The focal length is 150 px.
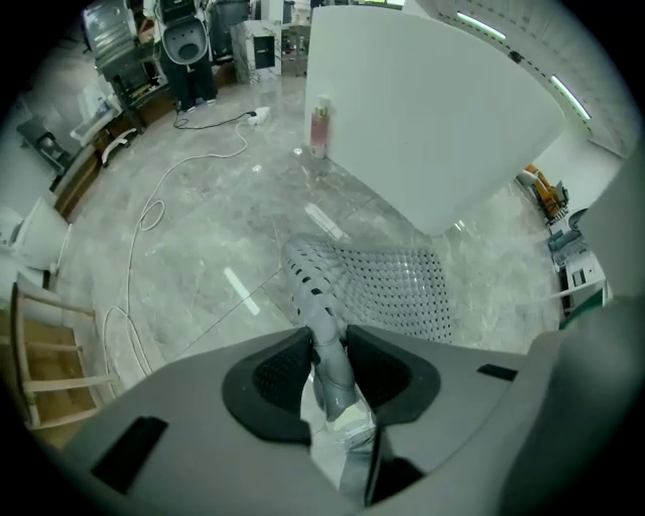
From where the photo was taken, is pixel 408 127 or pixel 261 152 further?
pixel 261 152

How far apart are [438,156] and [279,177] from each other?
1.785ft

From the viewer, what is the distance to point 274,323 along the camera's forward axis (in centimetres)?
37.0

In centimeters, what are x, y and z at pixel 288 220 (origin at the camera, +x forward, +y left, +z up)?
(48.4, 12.2, 12.0)

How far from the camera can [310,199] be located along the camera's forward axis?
0.525 meters

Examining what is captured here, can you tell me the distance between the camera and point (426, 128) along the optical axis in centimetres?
28.7

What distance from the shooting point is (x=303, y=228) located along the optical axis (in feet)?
1.573

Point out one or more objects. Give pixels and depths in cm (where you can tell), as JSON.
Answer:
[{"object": "white bathtub", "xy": [424, 111]}, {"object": "bottle", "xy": [320, 125], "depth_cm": 48.2}, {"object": "bath mat", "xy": [397, 287]}]

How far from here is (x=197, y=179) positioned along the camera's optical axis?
50.6 centimetres

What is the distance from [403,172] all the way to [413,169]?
38 millimetres

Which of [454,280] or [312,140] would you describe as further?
[312,140]

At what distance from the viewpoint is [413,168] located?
39.9 cm

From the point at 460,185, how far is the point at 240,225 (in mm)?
679

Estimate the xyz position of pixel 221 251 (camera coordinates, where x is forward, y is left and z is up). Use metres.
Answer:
(0.418, 0.324, 0.016)

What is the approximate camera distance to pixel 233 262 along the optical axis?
412 millimetres

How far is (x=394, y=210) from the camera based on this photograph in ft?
1.834

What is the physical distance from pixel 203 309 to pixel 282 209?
0.400 metres

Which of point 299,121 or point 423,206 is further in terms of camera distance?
point 299,121
